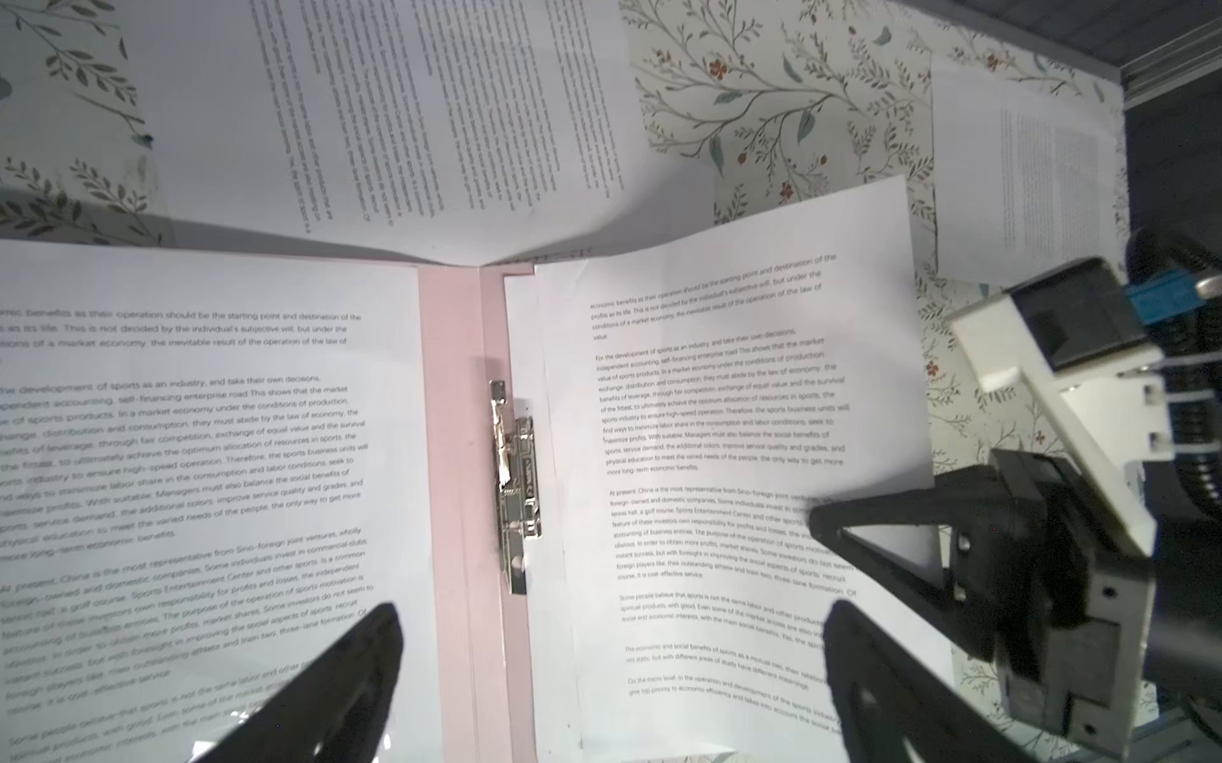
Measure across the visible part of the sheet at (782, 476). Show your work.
True span ≈ 21.1 cm
Opposite edges: (554, 497), (930, 463)
Span in the image = √((930 − 554)² + (497 − 463)²) = 378 px
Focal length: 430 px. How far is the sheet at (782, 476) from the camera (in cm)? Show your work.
Distance = focal length × true span / span in the image = 430 × 21.1 / 378 = 24.0 cm
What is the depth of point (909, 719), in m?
0.069
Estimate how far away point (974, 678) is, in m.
0.408
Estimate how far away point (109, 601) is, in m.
0.217
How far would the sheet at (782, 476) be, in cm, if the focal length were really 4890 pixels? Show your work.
Distance = focal length × true span / span in the image = 4890 × 21.1 / 378 = 273.0 cm
